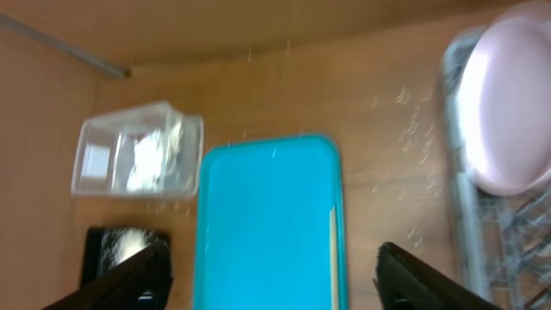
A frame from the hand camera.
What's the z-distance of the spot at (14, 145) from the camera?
Approximately 69.2cm.
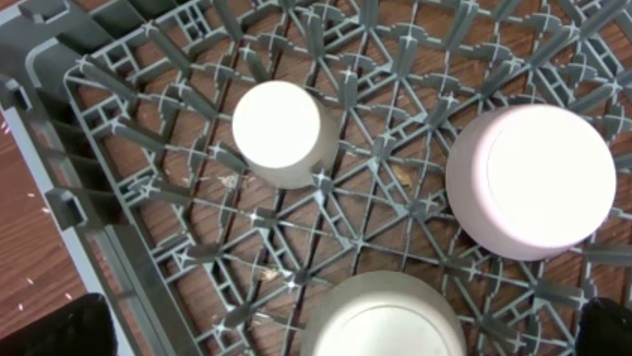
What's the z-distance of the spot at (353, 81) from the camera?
Approximately 39.0cm.
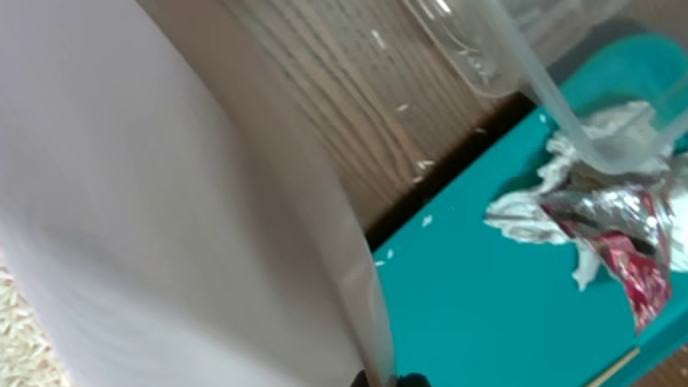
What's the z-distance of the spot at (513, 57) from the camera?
Approximately 15.8cm.
